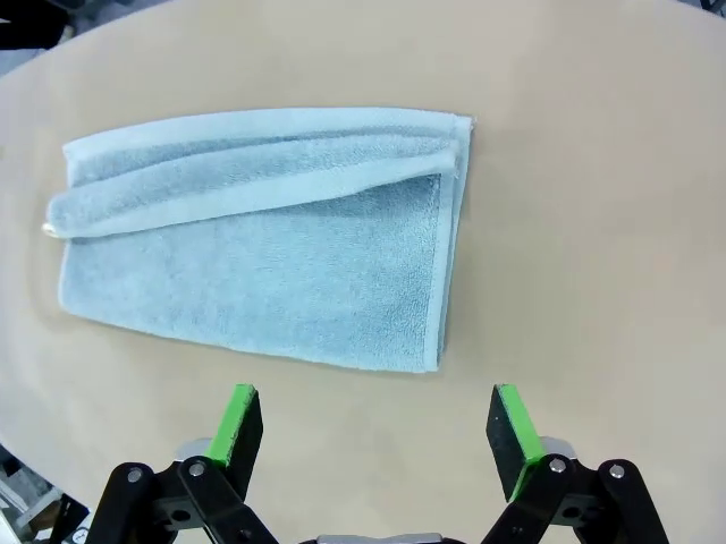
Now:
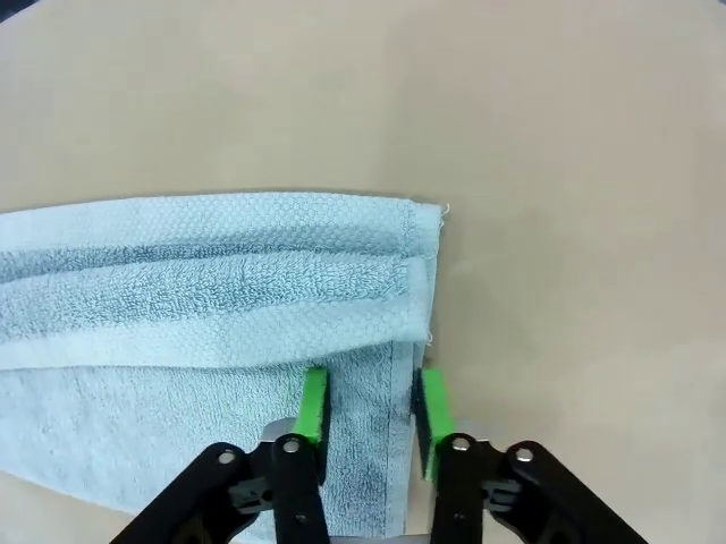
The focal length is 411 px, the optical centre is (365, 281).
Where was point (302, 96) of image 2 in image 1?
[395, 56]
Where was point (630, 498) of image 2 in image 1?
[625, 382]
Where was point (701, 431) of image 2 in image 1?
[684, 327]
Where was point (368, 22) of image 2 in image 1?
[434, 18]
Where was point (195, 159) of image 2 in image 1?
[330, 87]
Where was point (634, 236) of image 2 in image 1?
[601, 148]
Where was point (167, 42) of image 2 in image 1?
[315, 20]
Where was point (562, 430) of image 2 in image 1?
[559, 289]
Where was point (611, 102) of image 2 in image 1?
[580, 65]
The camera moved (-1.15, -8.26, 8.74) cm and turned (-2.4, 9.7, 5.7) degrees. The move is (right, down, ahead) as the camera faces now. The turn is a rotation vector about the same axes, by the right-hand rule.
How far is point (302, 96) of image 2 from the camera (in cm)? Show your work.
Match in image 1: (395, 56)
Lens distortion: too large to triangulate
Depth ≈ 13.1 cm
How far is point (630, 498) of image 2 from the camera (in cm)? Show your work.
Match in image 1: (625, 382)
Lens distortion: too large to triangulate
Depth ≈ 17.8 cm
